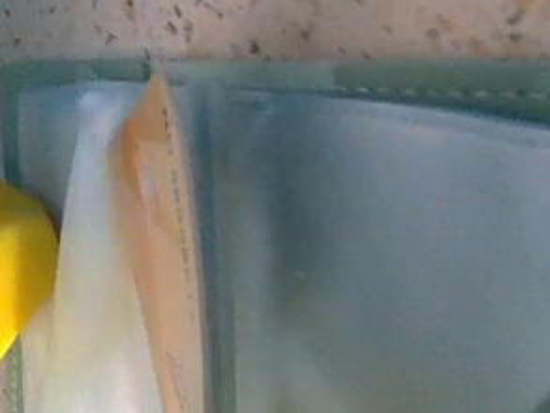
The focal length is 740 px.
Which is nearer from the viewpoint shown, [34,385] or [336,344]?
[336,344]

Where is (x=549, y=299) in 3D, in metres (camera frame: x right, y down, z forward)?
(0.027, 0.009, 0.075)

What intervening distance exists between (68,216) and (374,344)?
0.068 meters

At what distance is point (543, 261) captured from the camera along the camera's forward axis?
7.5cm

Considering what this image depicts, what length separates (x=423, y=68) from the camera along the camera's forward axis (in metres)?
0.086

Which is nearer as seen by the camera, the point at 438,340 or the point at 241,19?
the point at 438,340

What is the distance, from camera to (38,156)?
0.155 metres

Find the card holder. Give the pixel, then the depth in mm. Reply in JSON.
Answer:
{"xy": [496, 81], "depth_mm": 80}

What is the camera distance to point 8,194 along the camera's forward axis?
143 millimetres

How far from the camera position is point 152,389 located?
13.2 cm

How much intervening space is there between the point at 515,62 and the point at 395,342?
3.5cm

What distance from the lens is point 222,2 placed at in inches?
4.30

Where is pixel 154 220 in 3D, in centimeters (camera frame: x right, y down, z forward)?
(-1.8, 0.2, 11.1)

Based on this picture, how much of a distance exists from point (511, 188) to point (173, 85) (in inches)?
2.48

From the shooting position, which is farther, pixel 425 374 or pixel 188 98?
pixel 188 98

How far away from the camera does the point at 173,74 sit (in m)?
0.121

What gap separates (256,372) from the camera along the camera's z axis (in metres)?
0.112
